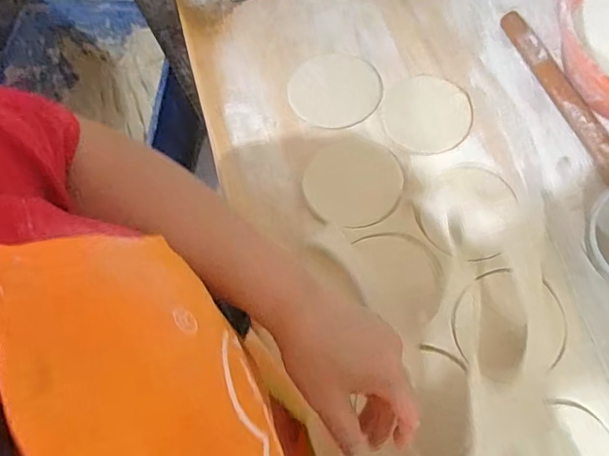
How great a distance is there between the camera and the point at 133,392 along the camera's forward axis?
0.774 feet

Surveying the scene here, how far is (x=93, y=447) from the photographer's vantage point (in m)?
0.215

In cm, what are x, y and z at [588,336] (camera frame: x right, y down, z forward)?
(31.7, 12.1, 52.0)

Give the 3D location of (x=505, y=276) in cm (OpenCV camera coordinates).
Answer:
(23.3, 5.6, 54.7)

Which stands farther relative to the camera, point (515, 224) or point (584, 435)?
point (515, 224)

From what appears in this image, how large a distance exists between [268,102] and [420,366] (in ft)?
1.254

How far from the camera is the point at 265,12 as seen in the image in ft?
2.303

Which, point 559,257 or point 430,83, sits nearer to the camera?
point 559,257

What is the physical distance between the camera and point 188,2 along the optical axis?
72.3 cm

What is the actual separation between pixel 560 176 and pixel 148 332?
0.525 meters

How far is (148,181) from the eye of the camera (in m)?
0.364

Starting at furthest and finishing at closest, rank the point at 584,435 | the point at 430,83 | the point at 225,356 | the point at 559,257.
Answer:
the point at 430,83 > the point at 559,257 > the point at 584,435 > the point at 225,356

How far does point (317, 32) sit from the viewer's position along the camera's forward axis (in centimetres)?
67.8

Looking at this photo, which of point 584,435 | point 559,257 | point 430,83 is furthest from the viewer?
point 430,83

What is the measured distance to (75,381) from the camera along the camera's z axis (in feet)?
0.714

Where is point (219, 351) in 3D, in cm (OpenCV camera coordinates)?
(-4.5, 6.7, 29.3)

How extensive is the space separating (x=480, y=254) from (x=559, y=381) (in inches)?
6.12

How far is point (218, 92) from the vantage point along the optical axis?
25.92 inches

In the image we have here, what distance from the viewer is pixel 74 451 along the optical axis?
0.209 metres

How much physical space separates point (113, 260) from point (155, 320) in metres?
0.036

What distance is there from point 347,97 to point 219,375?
1.479ft

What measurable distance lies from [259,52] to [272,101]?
0.270 ft
